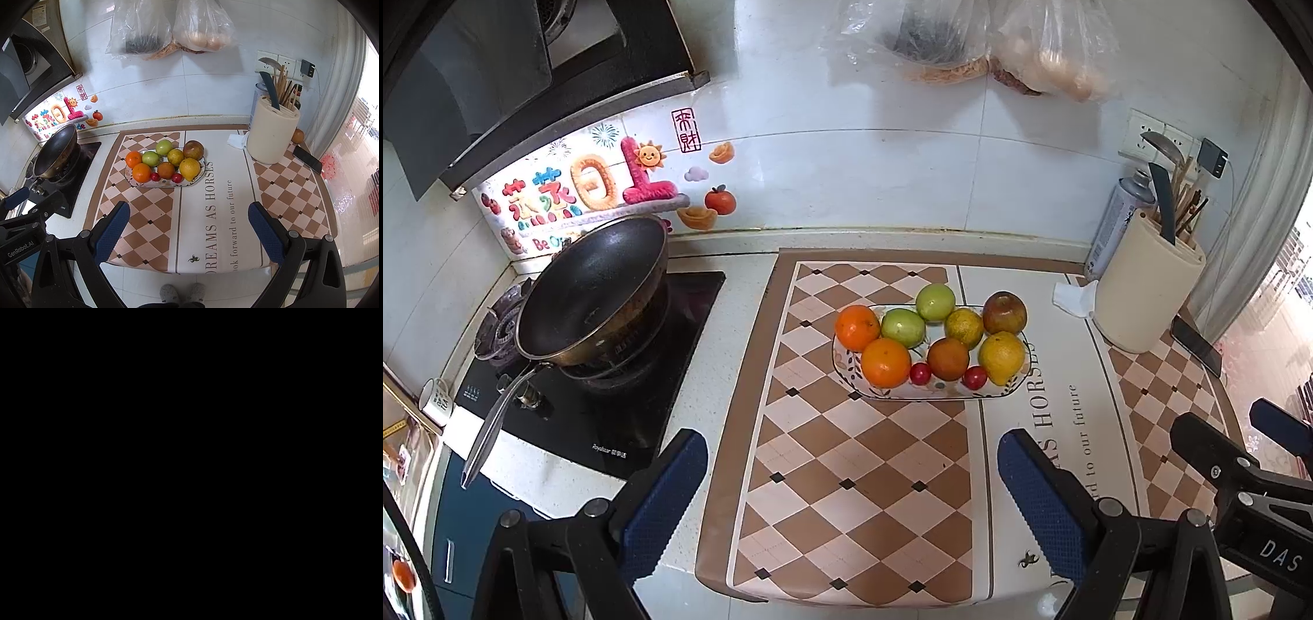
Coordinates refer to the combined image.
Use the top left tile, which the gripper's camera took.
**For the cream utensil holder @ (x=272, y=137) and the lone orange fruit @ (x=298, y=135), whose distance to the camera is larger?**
the lone orange fruit

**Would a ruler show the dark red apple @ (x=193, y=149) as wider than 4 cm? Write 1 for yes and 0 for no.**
1

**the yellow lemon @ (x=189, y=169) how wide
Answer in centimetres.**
6.0 cm

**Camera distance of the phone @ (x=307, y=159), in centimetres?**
45.3 cm

